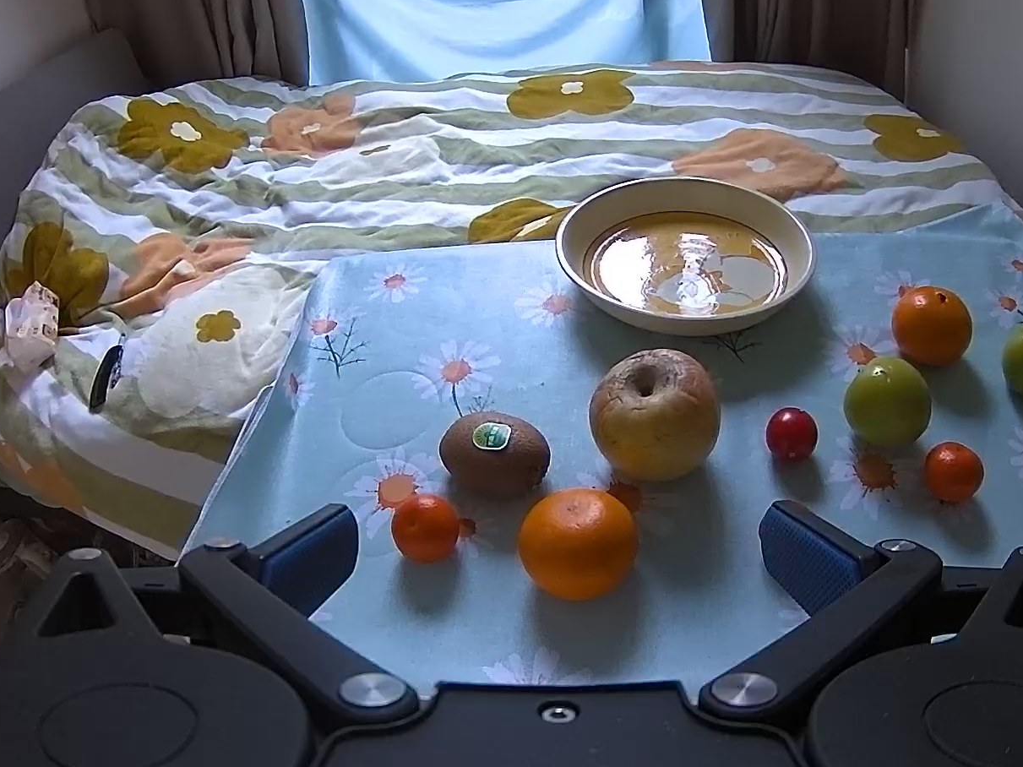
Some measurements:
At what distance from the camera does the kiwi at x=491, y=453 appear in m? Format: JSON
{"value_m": 0.339}
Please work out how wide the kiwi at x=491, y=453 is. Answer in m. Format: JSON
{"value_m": 0.063}
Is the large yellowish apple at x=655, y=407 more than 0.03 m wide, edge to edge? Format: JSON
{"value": true}
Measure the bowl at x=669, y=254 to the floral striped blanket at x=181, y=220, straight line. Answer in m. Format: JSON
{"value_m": 0.977}
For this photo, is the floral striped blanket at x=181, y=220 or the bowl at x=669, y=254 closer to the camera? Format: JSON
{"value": "bowl"}
